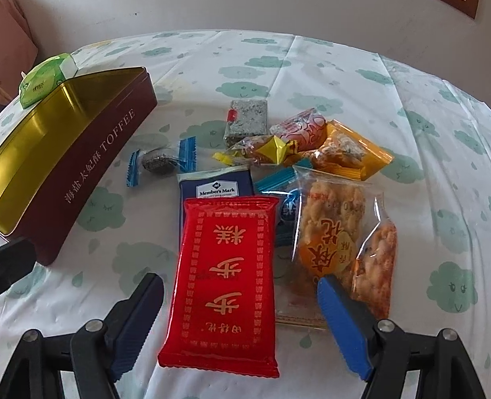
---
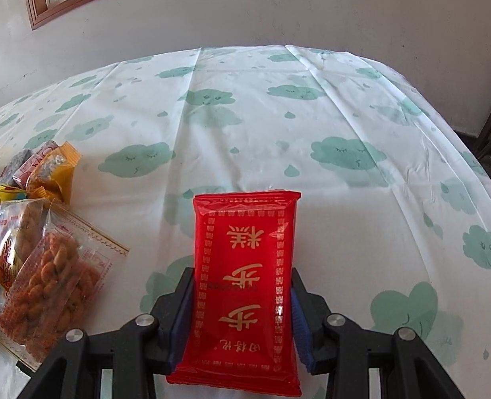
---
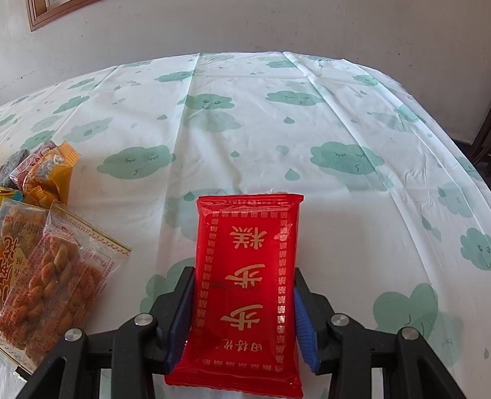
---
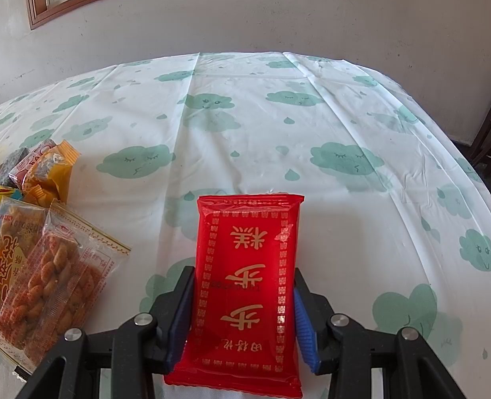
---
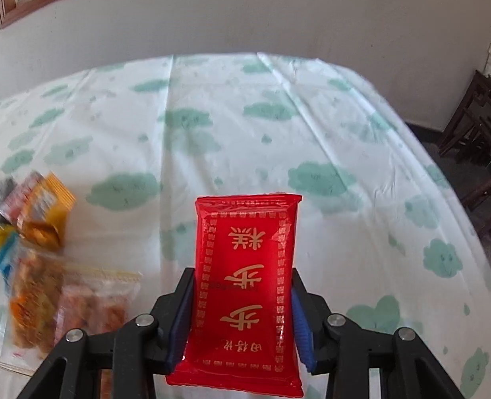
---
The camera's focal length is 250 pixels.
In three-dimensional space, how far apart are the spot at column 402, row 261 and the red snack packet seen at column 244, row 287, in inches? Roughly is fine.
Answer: 6 inches
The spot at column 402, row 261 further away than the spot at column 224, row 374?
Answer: yes
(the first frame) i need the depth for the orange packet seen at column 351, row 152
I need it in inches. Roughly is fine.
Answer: 7 inches
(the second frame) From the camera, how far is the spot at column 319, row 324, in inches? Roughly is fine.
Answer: 3 inches
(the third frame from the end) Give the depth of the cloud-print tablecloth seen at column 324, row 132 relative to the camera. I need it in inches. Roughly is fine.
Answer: 9 inches
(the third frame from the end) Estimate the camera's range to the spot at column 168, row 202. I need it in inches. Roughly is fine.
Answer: 6 inches
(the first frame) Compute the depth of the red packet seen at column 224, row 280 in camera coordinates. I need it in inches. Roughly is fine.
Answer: 5 inches
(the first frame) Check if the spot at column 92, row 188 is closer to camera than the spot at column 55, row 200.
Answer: no
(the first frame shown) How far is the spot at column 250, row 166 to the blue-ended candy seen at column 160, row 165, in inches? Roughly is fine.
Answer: 3 inches
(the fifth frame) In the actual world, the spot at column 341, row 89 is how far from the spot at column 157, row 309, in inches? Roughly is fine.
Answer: 17 inches
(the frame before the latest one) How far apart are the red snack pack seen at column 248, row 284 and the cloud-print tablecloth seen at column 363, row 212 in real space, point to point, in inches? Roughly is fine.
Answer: 4 inches
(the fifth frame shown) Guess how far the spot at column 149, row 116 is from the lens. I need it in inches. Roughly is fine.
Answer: 11 inches
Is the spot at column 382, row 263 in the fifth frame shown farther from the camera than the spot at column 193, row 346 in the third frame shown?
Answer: yes
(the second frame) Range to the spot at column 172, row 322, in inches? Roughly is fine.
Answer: 3 inches
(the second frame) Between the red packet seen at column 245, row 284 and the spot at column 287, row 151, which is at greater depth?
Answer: the spot at column 287, row 151
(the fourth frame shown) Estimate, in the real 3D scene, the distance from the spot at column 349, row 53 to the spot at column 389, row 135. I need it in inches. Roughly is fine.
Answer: 40 inches
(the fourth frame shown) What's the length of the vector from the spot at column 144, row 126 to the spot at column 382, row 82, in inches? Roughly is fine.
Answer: 16 inches
